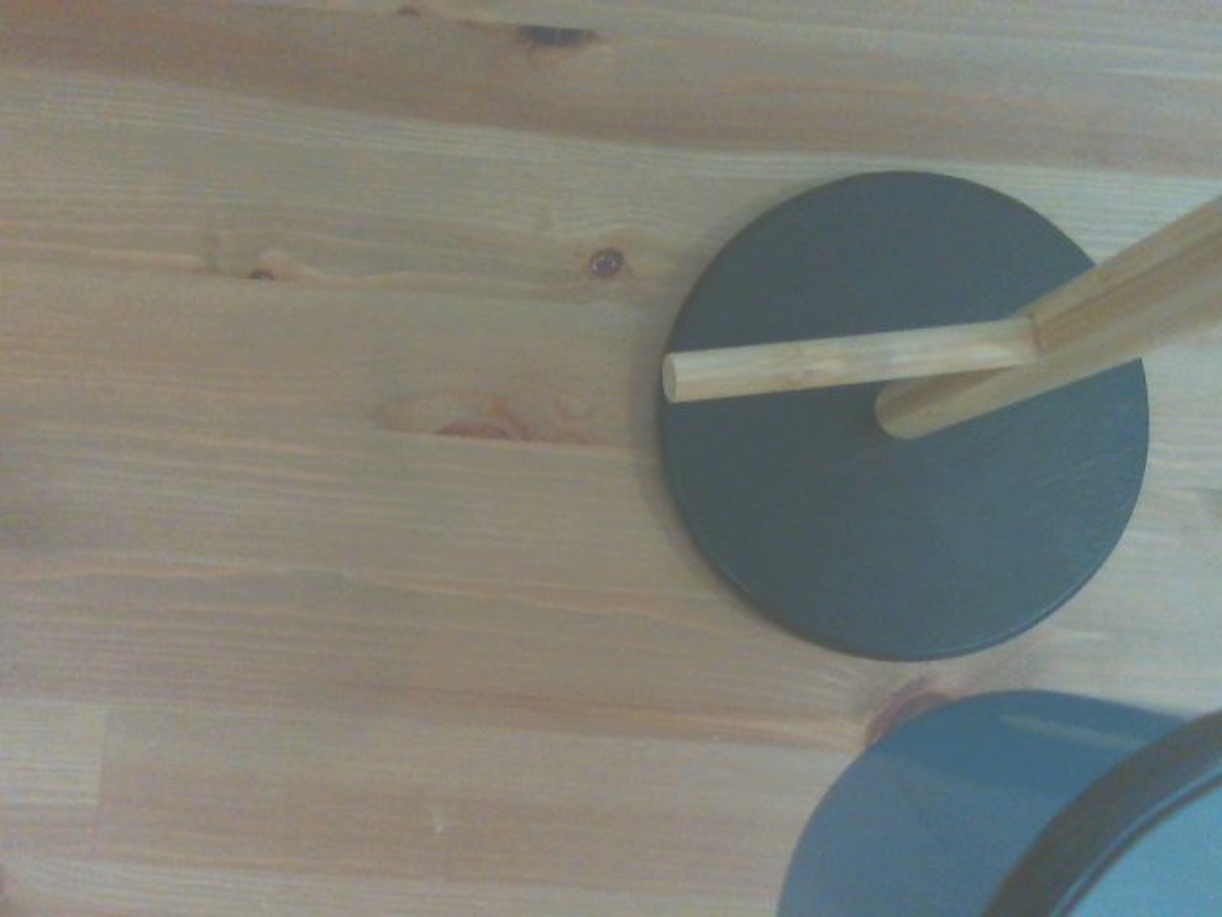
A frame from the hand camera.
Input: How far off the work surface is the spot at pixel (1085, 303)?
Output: Roughly 6 in.
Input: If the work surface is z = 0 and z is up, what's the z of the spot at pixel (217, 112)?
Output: Roughly 0 in.
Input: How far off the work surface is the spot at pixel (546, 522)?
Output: Roughly 0 in.
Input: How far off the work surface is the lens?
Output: Roughly 15 in.
